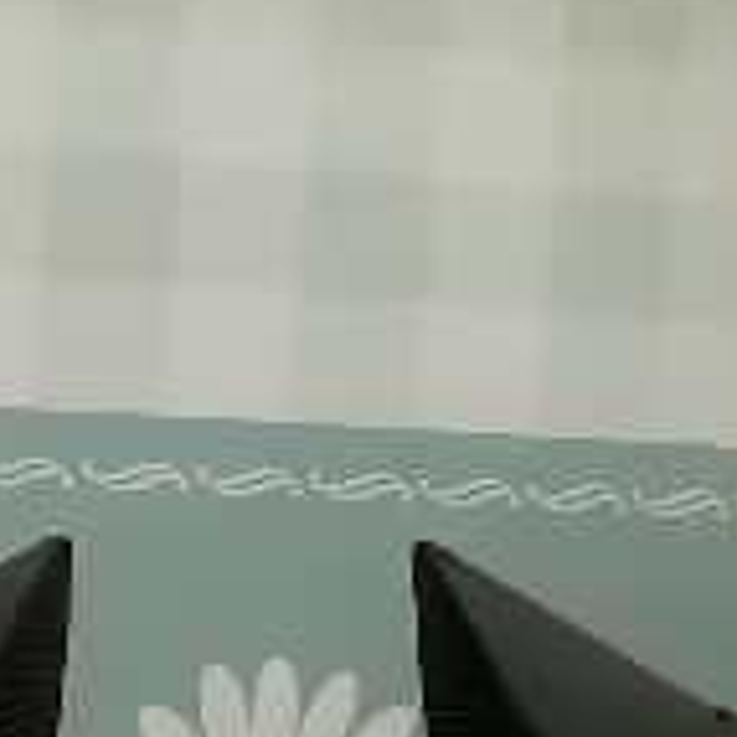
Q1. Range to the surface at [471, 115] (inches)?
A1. 15.6 inches

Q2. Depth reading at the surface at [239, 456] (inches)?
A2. 14.9 inches

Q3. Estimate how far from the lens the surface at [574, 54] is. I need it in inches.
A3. 15.9 inches

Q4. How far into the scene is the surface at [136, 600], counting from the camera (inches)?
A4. 14.6 inches

